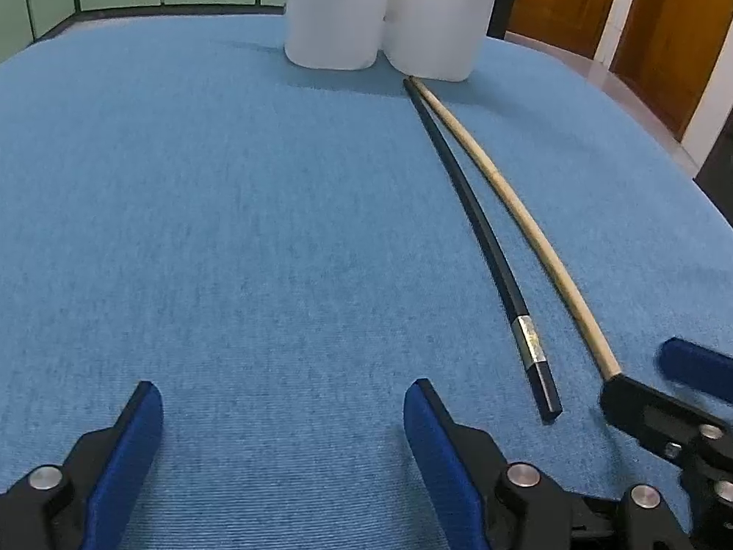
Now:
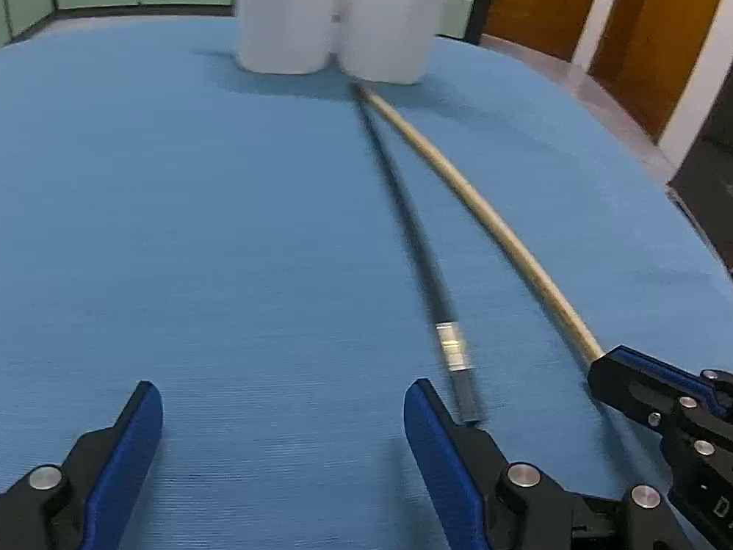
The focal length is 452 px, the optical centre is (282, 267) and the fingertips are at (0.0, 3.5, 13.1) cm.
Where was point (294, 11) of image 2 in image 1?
[347, 7]
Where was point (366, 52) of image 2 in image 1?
[417, 49]
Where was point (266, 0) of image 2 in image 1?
out of view
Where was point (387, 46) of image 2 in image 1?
[438, 43]
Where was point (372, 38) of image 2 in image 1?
[423, 35]
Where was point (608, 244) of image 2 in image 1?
[654, 241]
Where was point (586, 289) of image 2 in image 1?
[627, 289]
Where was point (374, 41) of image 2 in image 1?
[426, 38]
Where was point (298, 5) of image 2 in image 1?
[351, 1]
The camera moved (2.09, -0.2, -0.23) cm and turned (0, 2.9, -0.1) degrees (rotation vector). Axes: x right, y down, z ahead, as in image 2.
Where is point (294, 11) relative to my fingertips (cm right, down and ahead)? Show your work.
In image 1: (347, 7)
Lens distortion: too large to triangulate
Depth by eye ≈ 25.2 cm
Right of the camera ≈ 0.8 cm
Down from the camera ≈ -16.2 cm
Offset = (right, down, depth) − fingertips = (0.8, -16.2, 25.2) − (0.0, 3.5, 13.1) = (0.8, -19.7, 12.1) cm
Would the fingertips close on that exact spot? no
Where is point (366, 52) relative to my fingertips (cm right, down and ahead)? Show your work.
In image 1: (417, 49)
Lens distortion: too large to triangulate
Depth by eye ≈ 28.4 cm
Right of the camera ≈ 5.8 cm
Down from the camera ≈ -15.0 cm
Offset = (right, down, depth) − fingertips = (5.8, -15.0, 28.4) − (0.0, 3.5, 13.1) = (5.8, -18.5, 15.3) cm
Would the fingertips close on that exact spot? no
